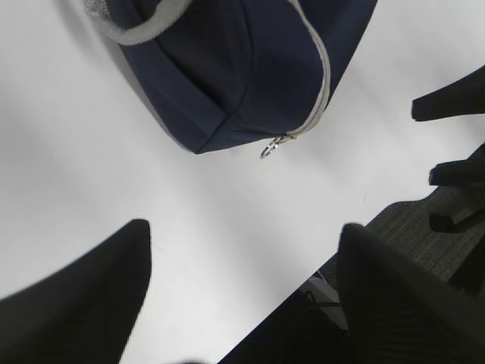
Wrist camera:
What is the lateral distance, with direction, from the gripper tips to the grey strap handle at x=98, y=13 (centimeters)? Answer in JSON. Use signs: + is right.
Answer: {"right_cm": -10.1}
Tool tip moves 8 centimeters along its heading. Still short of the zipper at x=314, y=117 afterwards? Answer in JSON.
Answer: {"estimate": true}
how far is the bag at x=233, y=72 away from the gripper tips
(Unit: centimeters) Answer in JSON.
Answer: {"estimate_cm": 12.7}
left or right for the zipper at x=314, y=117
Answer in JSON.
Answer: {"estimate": "right"}
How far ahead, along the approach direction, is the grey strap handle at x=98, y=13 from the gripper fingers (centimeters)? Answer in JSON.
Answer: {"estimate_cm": 17.4}
